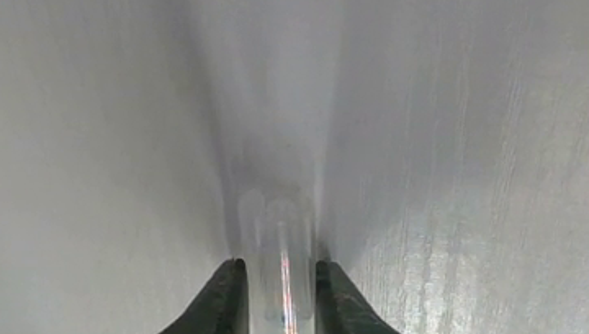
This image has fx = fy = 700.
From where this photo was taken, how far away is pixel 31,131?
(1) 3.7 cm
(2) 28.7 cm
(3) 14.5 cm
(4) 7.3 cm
3
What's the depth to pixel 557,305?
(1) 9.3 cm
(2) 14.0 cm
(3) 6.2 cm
2
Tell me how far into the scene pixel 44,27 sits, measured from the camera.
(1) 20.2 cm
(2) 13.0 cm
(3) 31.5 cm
2
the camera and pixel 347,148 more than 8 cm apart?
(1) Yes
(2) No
1
